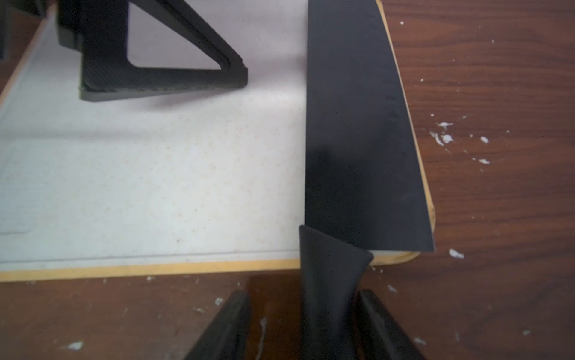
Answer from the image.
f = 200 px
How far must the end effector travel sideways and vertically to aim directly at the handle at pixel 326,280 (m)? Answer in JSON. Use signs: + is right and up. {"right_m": 0.016, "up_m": 0.004}
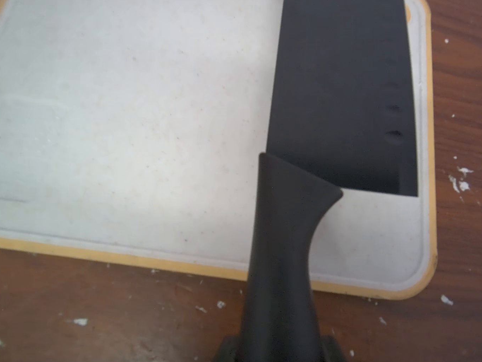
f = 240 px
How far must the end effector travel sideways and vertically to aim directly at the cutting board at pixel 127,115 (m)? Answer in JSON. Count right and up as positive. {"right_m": -0.082, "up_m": 0.071}
